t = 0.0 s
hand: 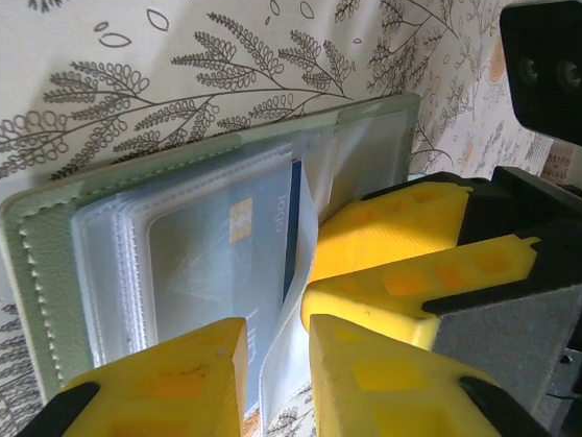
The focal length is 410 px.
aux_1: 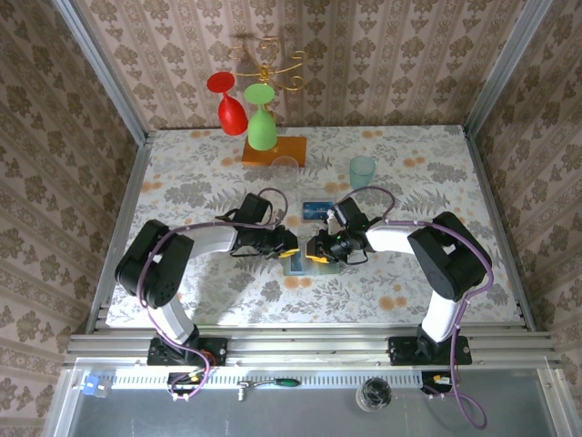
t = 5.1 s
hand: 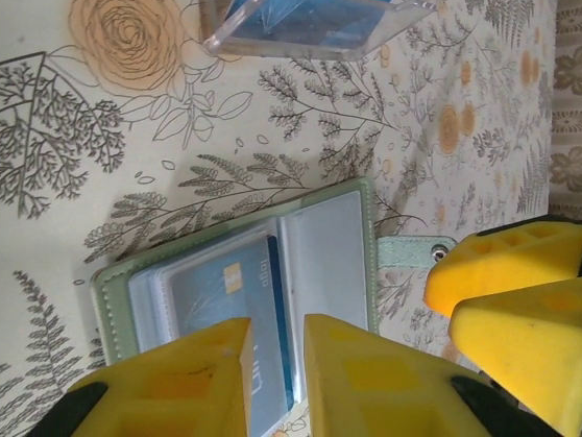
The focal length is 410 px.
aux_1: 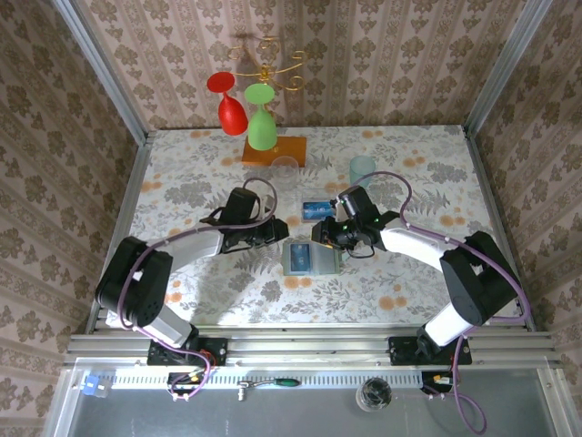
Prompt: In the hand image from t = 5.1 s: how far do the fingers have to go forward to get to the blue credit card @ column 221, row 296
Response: 0.051 meters

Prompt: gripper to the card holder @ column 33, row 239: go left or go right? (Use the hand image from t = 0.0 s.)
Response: Left

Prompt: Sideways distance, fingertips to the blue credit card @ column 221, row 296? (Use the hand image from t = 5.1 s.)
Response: 0.021 meters left

